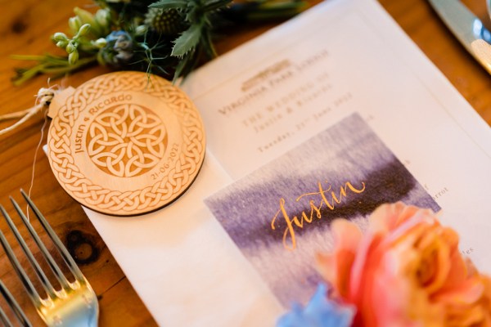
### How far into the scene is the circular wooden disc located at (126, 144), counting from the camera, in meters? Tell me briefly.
0.33 m, roughly.

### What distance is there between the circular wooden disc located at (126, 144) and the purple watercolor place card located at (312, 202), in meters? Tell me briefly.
Best guess: 0.09 m.

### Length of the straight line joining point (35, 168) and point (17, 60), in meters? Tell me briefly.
Approximately 0.06 m.

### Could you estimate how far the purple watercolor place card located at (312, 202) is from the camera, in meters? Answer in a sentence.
I'd estimate 0.33 m.

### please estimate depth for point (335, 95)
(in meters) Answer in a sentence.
It's 0.36 m away.

